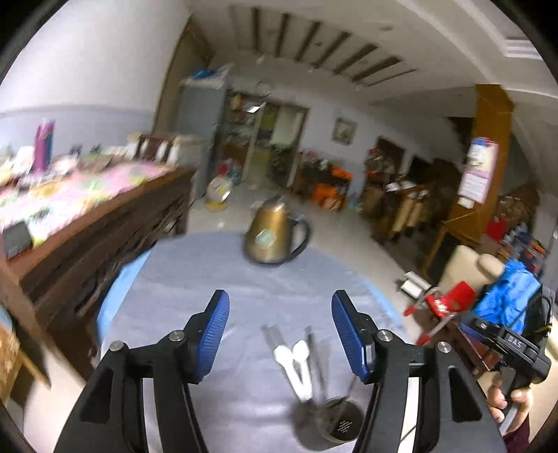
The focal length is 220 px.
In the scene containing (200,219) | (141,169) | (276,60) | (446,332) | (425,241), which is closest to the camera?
(141,169)

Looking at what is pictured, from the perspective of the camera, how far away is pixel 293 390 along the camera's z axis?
1.097 ft

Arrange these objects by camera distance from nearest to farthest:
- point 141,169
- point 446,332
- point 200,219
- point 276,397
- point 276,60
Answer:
point 276,397 < point 141,169 < point 446,332 < point 200,219 < point 276,60

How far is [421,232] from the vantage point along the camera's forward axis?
300.4 cm

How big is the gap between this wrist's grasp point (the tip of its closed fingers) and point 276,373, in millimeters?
329

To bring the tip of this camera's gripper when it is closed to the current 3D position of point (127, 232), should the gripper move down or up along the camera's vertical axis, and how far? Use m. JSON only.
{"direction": "up", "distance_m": 0.054}

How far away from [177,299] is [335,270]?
0.589 meters

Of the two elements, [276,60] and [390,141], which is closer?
[276,60]

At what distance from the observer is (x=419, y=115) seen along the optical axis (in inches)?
152.18

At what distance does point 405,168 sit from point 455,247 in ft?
12.789

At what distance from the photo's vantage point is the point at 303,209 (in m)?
3.775

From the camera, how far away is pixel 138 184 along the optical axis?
0.546 m

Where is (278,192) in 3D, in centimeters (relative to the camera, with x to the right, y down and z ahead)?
(-1.0, -100.6, 454.2)

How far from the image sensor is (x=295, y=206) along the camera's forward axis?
386.8cm

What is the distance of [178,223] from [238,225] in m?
1.419

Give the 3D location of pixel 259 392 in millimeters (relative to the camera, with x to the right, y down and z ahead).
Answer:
(-34, 280, 316)

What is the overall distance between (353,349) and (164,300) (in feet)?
1.620

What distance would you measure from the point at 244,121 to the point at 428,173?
5030mm

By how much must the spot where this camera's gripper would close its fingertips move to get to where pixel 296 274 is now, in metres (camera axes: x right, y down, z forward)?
(0.060, 0.085, 0.588)

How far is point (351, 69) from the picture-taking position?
272.2cm

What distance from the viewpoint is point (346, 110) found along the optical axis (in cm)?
412.6

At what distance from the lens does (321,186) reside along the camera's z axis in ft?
14.635

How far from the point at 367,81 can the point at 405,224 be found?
2.775m

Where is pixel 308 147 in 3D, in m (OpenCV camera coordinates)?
(0.685, -2.077, 4.508)

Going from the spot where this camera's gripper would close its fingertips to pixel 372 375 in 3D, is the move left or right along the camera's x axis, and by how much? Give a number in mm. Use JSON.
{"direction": "right", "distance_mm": 34}

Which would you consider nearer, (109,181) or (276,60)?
(109,181)

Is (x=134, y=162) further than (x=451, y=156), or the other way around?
(x=451, y=156)
